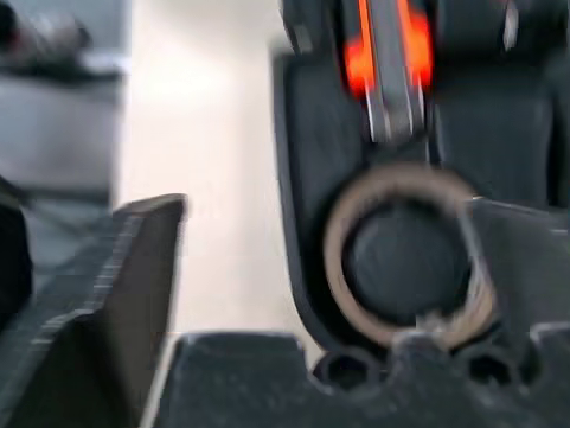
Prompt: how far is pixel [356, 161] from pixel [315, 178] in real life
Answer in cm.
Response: 1.4 centimetres

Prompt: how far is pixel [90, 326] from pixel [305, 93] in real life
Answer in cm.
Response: 10.7 centimetres

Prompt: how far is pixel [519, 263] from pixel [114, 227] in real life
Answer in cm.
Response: 7.0 centimetres

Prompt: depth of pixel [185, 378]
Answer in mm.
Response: 49 millimetres

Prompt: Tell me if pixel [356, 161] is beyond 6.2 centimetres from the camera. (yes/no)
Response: yes

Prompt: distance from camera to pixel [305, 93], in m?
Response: 0.149 metres

